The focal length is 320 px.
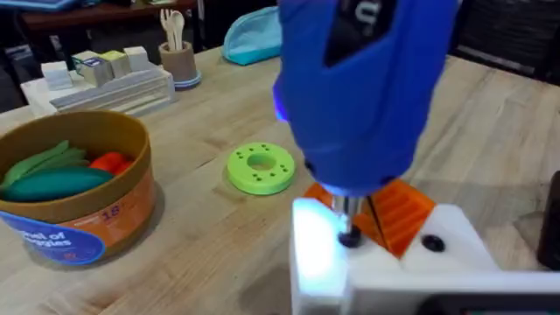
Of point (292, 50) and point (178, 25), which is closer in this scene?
point (292, 50)

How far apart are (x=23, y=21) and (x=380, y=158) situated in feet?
5.017

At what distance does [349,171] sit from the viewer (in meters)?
0.118

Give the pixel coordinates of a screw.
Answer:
[347, 237]

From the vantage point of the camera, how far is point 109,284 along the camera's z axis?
0.292m

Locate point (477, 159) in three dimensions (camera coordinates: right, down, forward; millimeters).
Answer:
(304, -2, 485)

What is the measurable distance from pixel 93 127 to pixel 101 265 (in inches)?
5.70

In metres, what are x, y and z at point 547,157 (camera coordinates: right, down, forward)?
(0.425, -0.006, 0.501)

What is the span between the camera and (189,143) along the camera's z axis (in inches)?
18.31

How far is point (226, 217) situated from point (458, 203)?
29.3 cm

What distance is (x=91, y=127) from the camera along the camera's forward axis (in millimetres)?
343

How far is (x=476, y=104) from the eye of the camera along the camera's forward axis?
0.626 meters

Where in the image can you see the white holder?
[386,271]

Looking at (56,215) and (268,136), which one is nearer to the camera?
(56,215)

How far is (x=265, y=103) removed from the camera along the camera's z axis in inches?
22.52

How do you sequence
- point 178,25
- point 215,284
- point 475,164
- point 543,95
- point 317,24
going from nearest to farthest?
1. point 317,24
2. point 215,284
3. point 475,164
4. point 178,25
5. point 543,95

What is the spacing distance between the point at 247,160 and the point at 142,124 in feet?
0.458

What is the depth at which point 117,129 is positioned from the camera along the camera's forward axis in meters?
0.346

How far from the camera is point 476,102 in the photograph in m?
0.632
